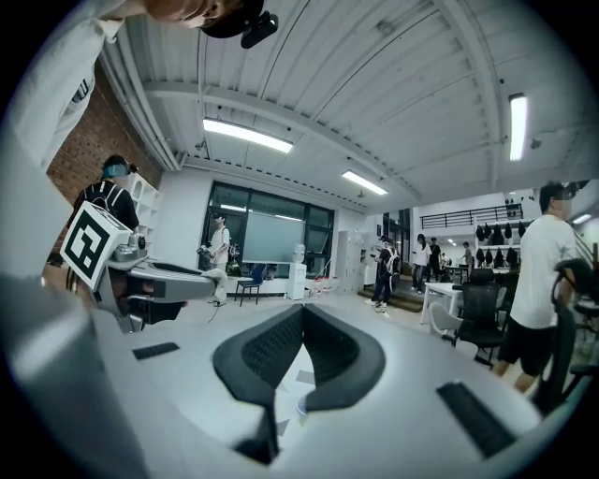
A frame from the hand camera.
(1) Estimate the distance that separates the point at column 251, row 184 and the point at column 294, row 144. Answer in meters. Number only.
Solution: 1.60
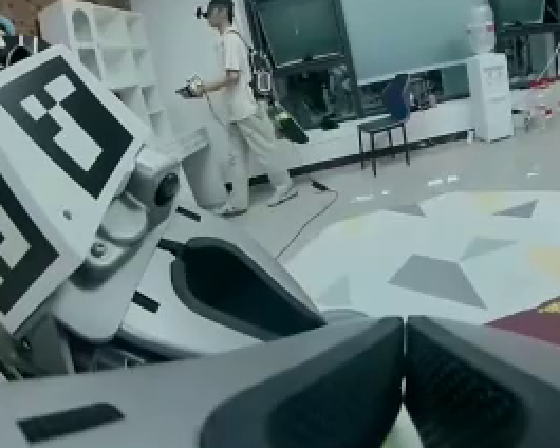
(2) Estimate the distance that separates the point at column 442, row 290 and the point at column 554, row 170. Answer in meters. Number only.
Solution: 2.20
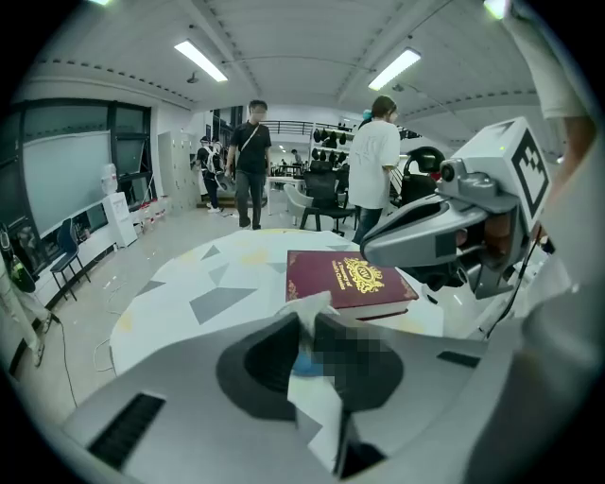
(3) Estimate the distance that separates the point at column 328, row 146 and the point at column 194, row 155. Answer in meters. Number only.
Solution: 3.22
